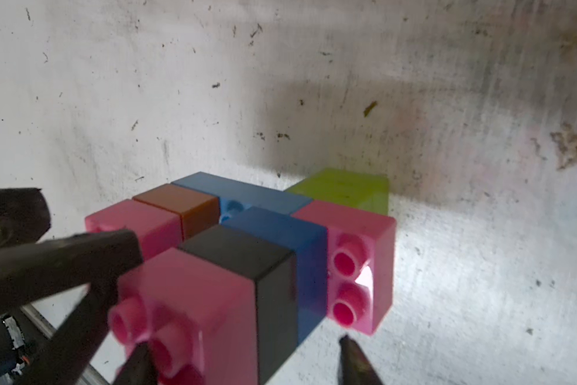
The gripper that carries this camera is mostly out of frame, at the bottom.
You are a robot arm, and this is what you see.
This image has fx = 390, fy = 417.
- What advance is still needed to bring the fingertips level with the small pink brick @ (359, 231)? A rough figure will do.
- Something like 4 centimeters.
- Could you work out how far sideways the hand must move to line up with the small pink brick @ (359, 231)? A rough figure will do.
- Close to 3 centimeters right.
